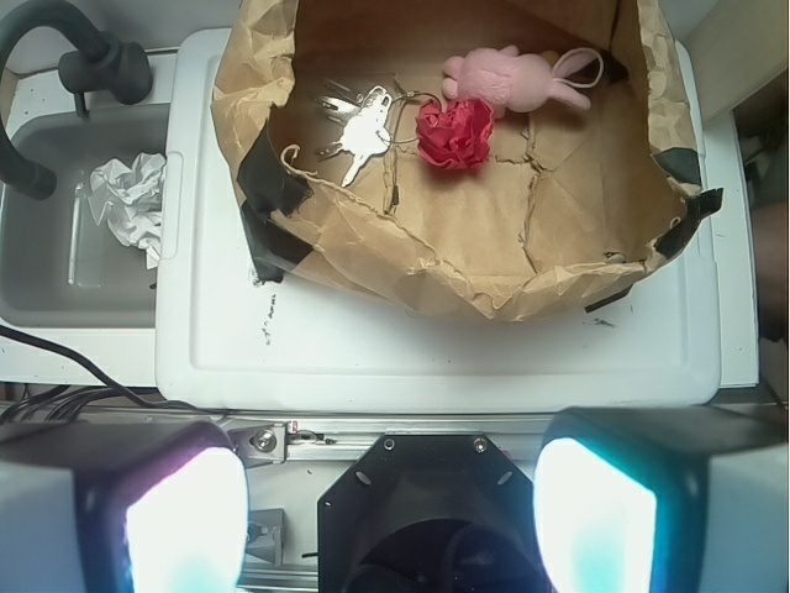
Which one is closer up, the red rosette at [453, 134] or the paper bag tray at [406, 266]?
The paper bag tray.
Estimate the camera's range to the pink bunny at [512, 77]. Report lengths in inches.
10.5in.
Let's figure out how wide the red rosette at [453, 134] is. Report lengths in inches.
1.9in.
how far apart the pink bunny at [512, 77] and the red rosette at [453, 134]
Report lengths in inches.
2.3in.
